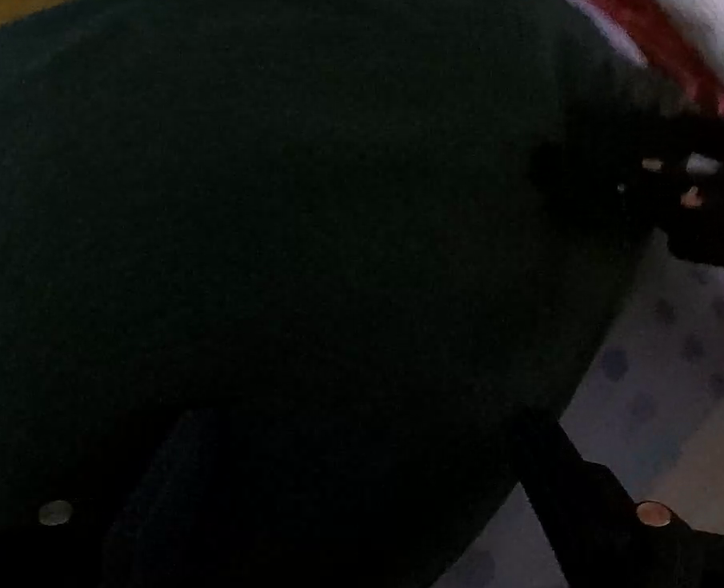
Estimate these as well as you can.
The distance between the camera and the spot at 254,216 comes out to 5.8 in.
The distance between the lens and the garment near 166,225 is 5.5 in.
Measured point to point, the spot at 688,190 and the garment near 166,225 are 6.9 in apart.
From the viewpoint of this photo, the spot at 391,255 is 6.0 in away.
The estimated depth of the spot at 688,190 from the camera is 5.7 in.
